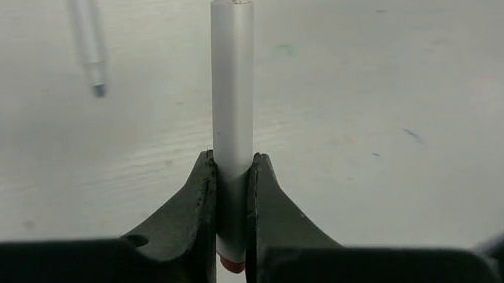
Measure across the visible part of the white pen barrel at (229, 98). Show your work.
True span ≈ 1.2 cm
Edges: (212, 98), (252, 98)
Span in the image = 252 − 212 = 40 px
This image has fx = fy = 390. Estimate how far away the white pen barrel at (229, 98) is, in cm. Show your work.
Distance = focal length × true span / span in the image = 390 × 1.2 / 40 = 11.7 cm
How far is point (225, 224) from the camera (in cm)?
12.3
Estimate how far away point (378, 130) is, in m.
0.333
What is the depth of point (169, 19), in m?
0.253
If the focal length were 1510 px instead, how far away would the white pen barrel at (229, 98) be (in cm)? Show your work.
Distance = focal length × true span / span in the image = 1510 × 1.2 / 40 = 45.3 cm
